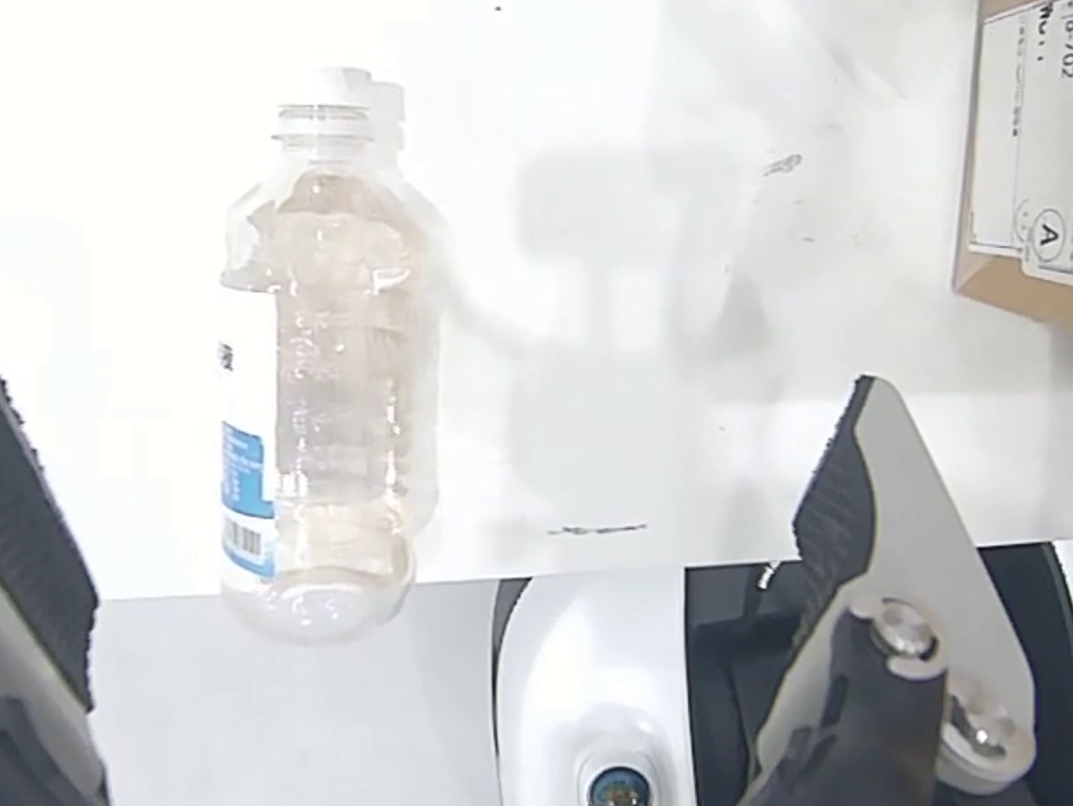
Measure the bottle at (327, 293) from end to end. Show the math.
Actual span ≈ 19.0 cm
Endpoints: (327, 70), (327, 641)
Span in the image = 641 − 70 = 571 px
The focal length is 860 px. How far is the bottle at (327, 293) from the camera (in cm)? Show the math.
Distance from the camera = focal length × actual span ÷ span in the image = 860 × 19.0 ÷ 571 = 28.6 cm
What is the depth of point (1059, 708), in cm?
62.4
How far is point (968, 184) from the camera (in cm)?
28.1
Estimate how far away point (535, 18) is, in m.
0.285
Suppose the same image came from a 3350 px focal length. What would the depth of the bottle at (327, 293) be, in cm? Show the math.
Distance from the camera = focal length × actual span ÷ span in the image = 3350 × 19.0 ÷ 571 = 111.5 cm
